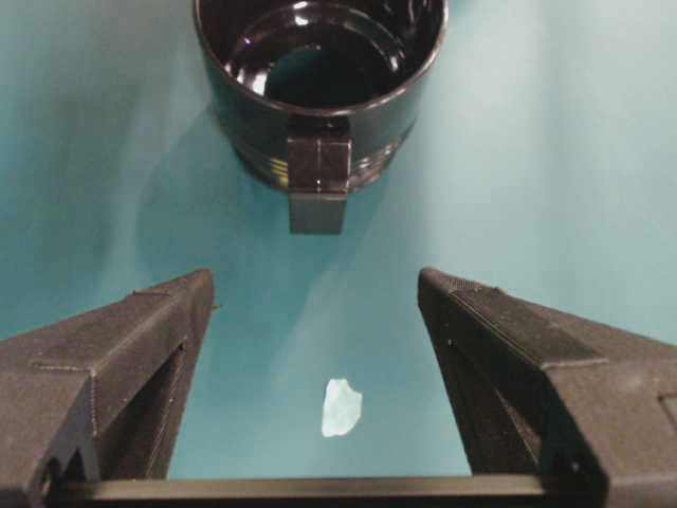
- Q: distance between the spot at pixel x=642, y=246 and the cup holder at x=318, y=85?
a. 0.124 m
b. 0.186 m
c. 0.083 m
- a
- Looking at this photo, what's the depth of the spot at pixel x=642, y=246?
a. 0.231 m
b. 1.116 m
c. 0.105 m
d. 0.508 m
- a
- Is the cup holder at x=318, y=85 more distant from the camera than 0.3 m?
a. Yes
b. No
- b
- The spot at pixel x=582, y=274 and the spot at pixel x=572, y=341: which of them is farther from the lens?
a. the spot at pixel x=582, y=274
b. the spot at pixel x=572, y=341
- a
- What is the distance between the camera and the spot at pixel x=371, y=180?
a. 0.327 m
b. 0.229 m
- b
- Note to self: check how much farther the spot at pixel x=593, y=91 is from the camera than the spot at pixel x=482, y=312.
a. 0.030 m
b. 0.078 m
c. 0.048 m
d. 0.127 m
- d
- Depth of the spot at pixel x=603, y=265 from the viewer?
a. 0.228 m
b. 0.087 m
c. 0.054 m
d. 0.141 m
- a
